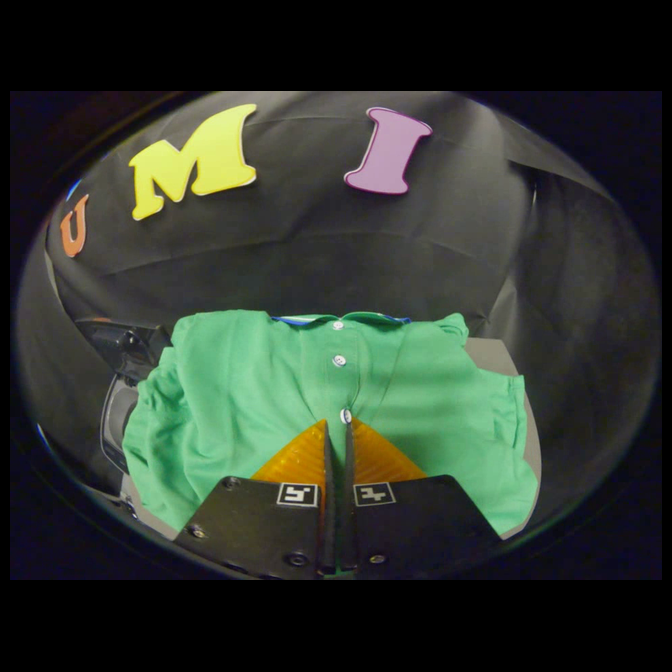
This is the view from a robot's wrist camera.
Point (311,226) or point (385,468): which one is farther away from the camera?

Point (311,226).

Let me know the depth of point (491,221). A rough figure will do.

Approximately 14 inches.

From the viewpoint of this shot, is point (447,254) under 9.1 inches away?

No.

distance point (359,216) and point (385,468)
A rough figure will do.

Approximately 22 inches.

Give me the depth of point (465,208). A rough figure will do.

Approximately 15 inches.

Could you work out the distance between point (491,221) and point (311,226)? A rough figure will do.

Approximately 17 inches.

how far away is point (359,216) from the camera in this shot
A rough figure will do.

Approximately 18 inches.

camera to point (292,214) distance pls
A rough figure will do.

Approximately 17 inches.

